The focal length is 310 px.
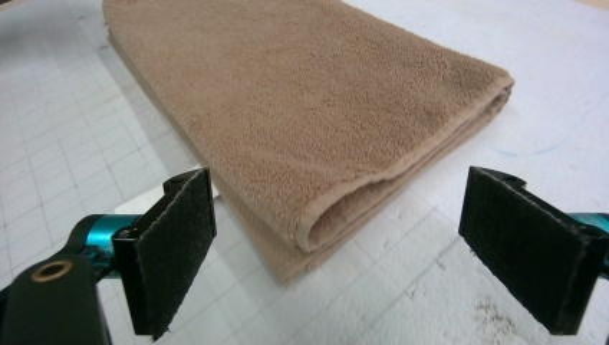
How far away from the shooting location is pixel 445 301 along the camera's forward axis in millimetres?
147

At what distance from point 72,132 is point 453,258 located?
0.293m

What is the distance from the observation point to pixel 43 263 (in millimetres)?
61

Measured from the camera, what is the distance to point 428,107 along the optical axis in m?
0.187

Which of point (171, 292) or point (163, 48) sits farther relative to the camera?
point (163, 48)

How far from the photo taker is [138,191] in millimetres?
209

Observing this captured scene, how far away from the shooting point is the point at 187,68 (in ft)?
0.810

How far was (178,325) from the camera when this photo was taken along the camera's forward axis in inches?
6.10

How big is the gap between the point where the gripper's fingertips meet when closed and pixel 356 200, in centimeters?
5.5

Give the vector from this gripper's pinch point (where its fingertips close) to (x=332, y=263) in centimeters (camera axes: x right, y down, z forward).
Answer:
(0.6, 4.2, 5.2)

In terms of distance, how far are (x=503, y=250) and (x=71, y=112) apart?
32.6cm

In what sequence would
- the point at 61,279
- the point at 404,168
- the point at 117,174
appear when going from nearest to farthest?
the point at 61,279, the point at 404,168, the point at 117,174

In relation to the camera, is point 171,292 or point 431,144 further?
point 431,144

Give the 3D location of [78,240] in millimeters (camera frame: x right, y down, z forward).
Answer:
(-52, 16, 71)

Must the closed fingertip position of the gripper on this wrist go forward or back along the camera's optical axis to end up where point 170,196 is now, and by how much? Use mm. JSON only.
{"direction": "back", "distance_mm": 33}

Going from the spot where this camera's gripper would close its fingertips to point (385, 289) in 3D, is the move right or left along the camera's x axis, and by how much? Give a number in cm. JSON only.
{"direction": "right", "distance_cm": 3.1}

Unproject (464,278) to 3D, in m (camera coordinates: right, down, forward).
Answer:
(0.079, 0.052, 0.152)

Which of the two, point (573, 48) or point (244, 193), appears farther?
point (573, 48)

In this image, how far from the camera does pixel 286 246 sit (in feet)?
0.517

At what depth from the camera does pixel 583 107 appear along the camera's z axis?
8.14 inches

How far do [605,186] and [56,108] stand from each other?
0.407m

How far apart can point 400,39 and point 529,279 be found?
202 millimetres

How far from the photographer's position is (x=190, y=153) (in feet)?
0.737

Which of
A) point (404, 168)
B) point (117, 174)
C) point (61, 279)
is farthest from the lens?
point (117, 174)

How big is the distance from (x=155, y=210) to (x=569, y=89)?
0.272 m

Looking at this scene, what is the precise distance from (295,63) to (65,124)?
7.94 inches

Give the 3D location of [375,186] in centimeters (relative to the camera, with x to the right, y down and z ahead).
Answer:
(3.8, 0.8, 16.7)
